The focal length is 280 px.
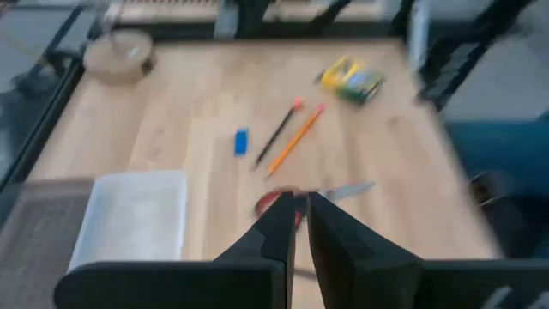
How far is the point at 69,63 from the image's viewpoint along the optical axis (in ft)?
1.922

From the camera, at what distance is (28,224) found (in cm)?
39.8

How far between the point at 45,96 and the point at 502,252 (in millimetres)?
823

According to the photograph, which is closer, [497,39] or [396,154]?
[396,154]

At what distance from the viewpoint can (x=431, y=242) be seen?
0.400 m

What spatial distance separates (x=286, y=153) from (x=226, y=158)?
0.102 m

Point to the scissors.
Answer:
(263, 202)

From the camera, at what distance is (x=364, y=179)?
0.457 metres

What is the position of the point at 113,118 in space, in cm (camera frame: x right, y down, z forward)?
(-31.0, -7.5, 52.4)

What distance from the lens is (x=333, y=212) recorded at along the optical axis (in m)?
0.085

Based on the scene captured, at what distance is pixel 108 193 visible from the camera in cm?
41.7

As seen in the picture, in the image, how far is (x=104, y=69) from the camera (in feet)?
1.814

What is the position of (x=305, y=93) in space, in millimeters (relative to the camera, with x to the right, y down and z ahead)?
(59, -129, 567)

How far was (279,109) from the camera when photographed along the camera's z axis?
54.2 cm

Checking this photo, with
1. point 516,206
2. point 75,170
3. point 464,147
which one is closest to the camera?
point 516,206

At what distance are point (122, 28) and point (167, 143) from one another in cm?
38.0

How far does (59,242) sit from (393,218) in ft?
1.587

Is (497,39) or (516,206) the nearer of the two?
(516,206)
